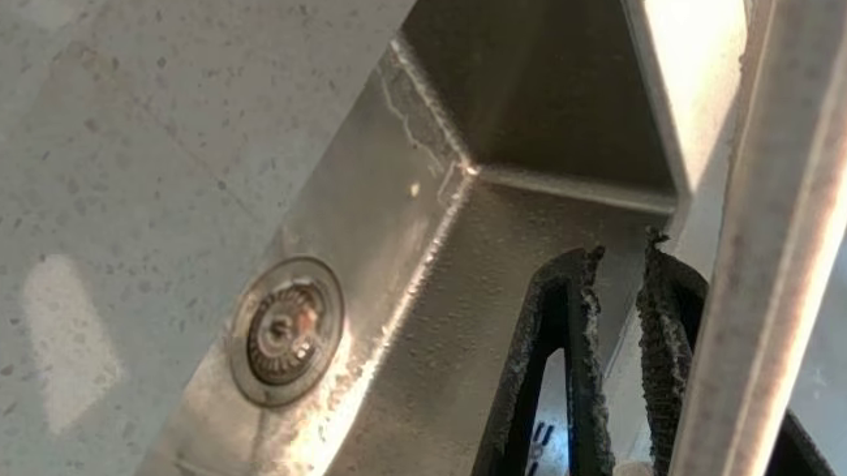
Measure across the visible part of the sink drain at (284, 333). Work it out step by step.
Actual size ≈ 11.4 cm
Edges: (258, 402), (313, 260)
Apparent size = √((313 − 258)² + (402 − 260)²) = 152 px
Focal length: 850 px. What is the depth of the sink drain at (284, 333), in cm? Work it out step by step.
Depth = focal length × actual size ÷ apparent size = 850 × 11.4 ÷ 152 = 63.8 cm
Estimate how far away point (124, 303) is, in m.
0.249
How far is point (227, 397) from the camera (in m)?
0.598
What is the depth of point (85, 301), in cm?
23.7
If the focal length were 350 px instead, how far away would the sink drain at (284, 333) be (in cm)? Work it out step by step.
Depth = focal length × actual size ÷ apparent size = 350 × 11.4 ÷ 152 = 26.2 cm
